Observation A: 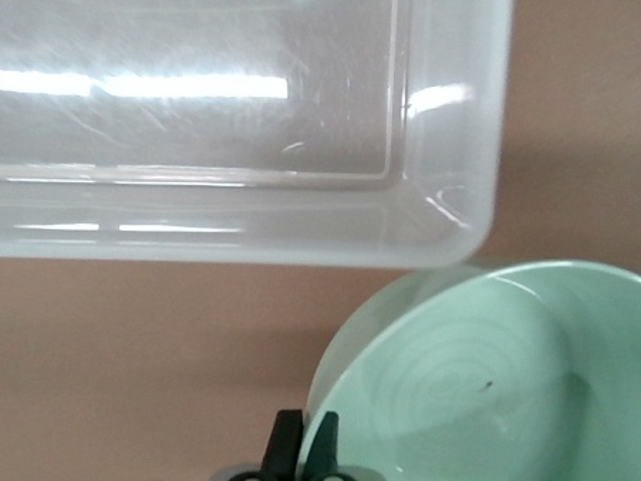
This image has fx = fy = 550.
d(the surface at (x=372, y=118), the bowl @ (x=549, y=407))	14 cm
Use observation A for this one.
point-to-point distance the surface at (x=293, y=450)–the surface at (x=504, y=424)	9 cm
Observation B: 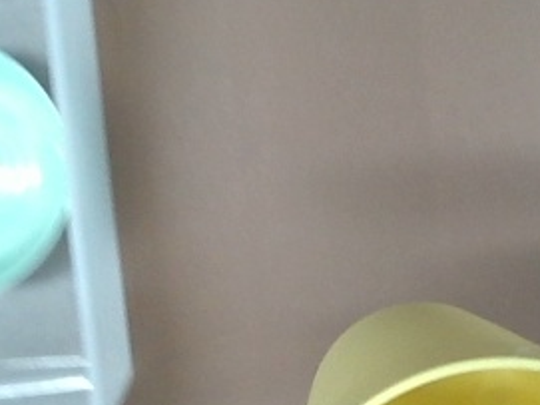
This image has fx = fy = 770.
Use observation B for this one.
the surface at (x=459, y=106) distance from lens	40 cm
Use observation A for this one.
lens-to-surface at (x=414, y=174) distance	24 cm
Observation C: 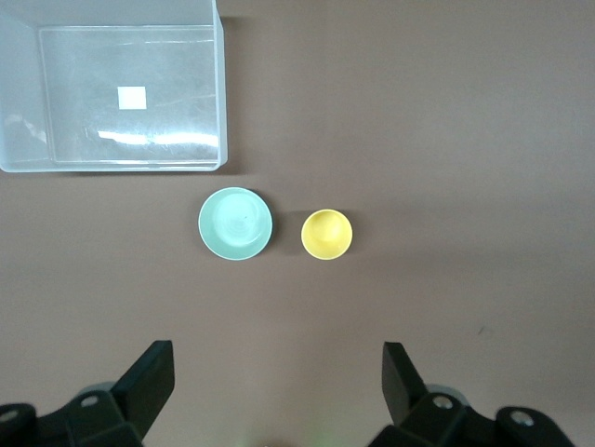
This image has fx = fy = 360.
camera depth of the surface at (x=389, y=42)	58 cm
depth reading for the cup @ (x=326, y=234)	61 cm
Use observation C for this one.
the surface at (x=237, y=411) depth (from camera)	68 cm
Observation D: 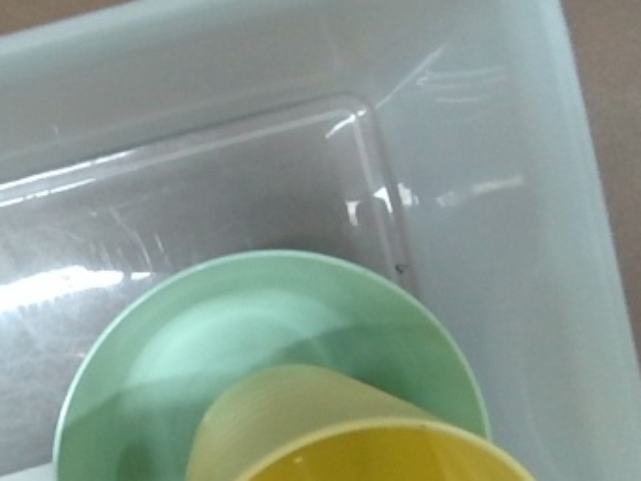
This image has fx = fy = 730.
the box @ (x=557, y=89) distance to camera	15 cm
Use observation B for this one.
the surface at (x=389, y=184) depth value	40 cm
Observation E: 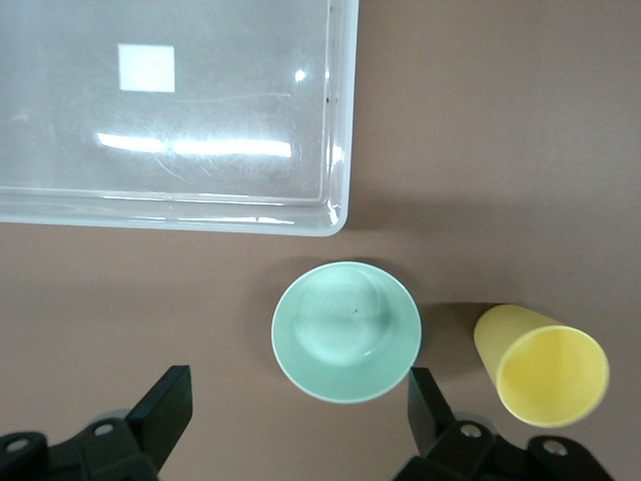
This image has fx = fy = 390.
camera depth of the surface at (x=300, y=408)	37 cm
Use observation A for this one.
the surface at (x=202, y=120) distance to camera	24 cm
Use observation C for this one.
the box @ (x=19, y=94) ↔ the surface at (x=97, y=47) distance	14 cm
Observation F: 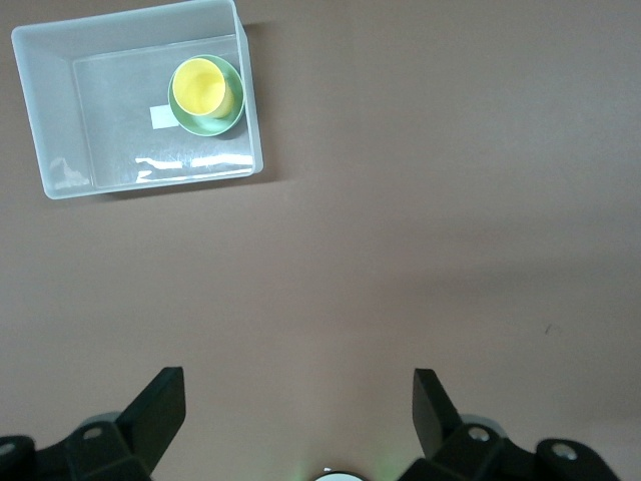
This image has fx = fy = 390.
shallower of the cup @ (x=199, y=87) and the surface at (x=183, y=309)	the cup @ (x=199, y=87)
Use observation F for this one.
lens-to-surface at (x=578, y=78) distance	59 cm
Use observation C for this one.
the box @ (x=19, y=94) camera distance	55 cm
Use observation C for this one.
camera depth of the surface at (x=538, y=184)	61 cm
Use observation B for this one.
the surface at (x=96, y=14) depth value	41 cm
